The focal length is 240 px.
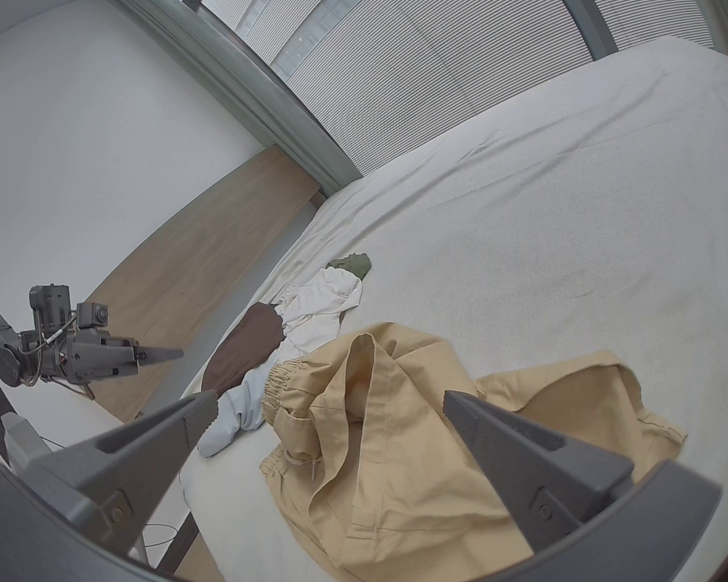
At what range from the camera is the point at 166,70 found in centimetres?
78.3

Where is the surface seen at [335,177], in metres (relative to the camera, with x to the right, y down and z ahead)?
(-0.149, -0.644, 1.300)

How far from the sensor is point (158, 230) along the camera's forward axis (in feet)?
2.426

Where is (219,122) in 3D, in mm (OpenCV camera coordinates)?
(-801, -957, 1045)

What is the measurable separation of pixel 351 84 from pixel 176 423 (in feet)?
4.638

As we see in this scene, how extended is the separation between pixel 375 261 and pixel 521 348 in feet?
1.177

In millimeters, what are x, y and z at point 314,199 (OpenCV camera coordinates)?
(-296, -566, 1425)

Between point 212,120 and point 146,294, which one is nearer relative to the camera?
point 146,294

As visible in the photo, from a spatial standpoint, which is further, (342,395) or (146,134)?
(146,134)

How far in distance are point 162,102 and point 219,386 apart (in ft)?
4.705

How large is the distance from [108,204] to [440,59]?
1.546 meters

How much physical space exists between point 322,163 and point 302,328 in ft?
3.661

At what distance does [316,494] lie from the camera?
0.188 m

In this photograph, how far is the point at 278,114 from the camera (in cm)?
103.3

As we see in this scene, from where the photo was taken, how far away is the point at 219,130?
3.418 ft

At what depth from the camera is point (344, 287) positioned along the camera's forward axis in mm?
488

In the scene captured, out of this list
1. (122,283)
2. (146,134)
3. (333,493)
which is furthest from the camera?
(146,134)

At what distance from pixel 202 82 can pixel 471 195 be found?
1619 mm

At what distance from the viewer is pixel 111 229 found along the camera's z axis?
62.7cm

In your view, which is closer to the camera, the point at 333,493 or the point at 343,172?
the point at 333,493

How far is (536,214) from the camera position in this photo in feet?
1.042

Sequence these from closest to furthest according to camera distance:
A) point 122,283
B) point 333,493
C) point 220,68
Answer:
point 333,493
point 122,283
point 220,68

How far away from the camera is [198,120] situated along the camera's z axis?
95.0cm
